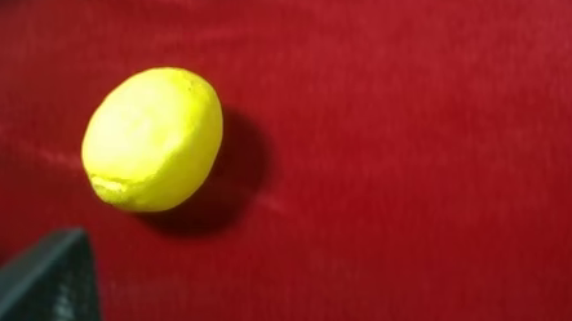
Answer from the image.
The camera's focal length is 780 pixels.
gripper aperture needed for the lemon? Use cm.
Answer:
6.3 centimetres
Camera-to-lemon range? Use cm.
Answer:
37.9 centimetres
